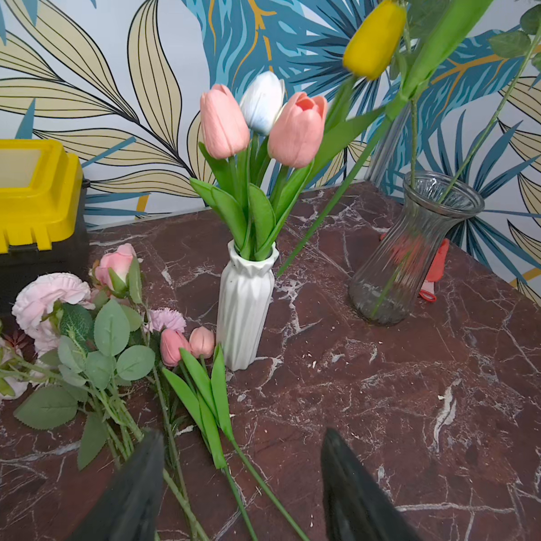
**Question:** Suppose the picture is mirrored top-to-bottom. Is the white tulip at (262, 100) then to the left or right of the yellow tulip at (374, 38)?
**Answer:** left

**Question:** Looking through the wrist camera, on which side of the gripper would you not find the yellow tulip at (374, 38): right or left?
**Answer:** left

